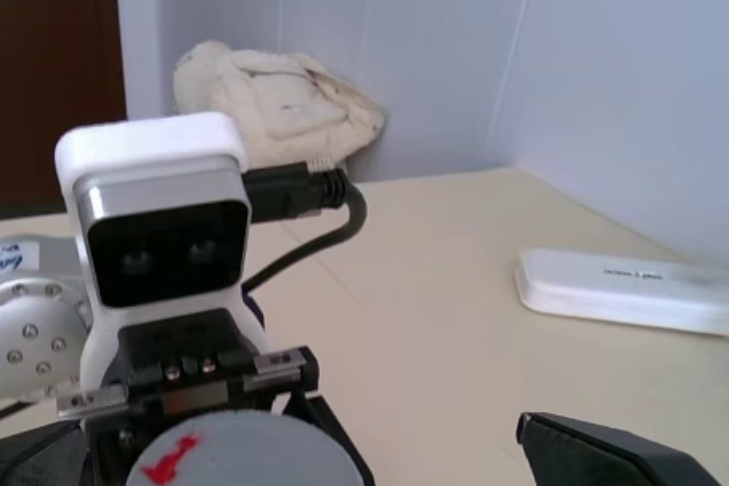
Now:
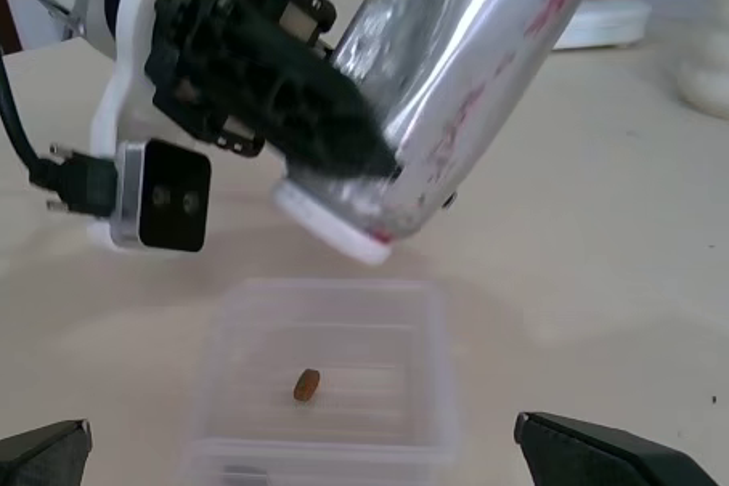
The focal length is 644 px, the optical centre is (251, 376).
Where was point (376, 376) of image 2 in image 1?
out of view
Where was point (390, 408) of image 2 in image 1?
out of view
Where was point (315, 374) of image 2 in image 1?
out of view
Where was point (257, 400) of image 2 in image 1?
out of view
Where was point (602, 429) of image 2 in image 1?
on the gripper
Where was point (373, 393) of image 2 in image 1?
out of view
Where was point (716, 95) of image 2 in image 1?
out of view
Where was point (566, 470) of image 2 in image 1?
on the gripper
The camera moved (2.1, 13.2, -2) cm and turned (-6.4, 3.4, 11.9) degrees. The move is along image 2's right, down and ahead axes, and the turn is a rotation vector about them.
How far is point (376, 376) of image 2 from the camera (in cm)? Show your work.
In image 1: out of view, so can't triangulate
Estimated depth: about 30.5 cm
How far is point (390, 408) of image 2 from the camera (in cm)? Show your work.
In image 1: out of view, so can't triangulate
Estimated depth: about 28.9 cm
